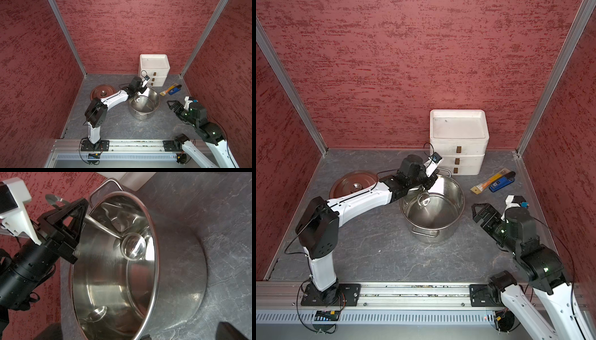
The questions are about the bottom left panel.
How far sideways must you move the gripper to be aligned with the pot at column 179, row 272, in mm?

61 millimetres right

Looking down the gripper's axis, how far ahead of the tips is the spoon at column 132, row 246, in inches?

roughly 13.0 inches

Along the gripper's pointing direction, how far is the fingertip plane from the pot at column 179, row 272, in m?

roughly 0.135 metres

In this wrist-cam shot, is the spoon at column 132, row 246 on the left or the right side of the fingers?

left

